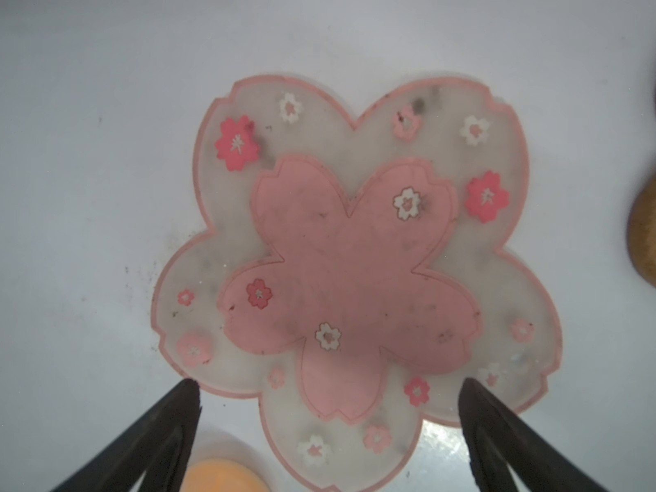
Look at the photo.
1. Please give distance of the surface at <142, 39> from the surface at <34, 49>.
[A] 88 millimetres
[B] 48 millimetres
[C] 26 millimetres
[B] 48 millimetres
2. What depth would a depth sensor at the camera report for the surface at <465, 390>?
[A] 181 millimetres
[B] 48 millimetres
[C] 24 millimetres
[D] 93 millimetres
[D] 93 millimetres
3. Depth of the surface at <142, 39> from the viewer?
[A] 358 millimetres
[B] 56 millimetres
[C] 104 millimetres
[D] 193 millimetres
[C] 104 millimetres
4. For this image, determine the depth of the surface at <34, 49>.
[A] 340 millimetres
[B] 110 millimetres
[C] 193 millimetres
[B] 110 millimetres
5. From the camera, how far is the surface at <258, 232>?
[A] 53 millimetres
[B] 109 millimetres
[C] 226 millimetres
[B] 109 millimetres
